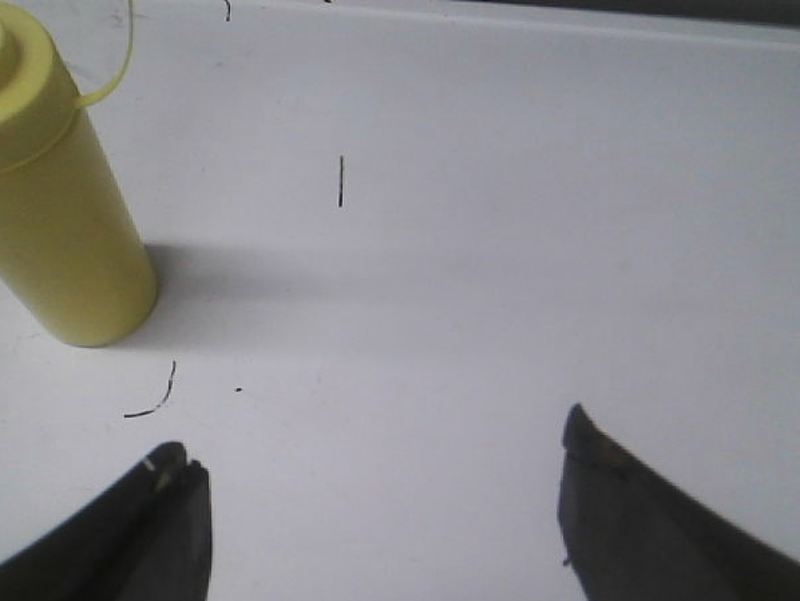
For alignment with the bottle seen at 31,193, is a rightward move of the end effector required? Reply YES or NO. NO
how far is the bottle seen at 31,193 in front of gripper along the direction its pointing about 0.130 m
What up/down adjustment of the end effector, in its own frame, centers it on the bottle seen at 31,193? up by 0.027 m
